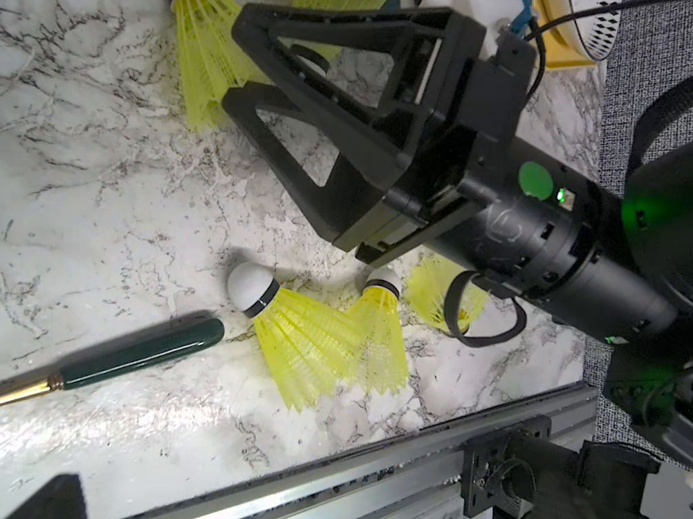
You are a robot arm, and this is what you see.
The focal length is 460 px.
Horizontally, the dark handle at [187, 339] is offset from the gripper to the left.
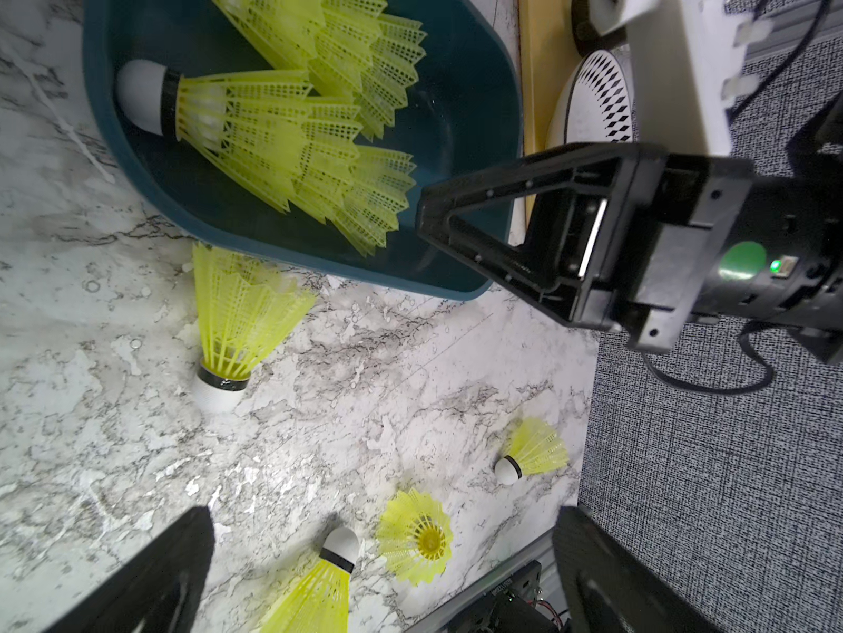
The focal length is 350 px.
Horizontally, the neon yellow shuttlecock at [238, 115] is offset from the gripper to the left.
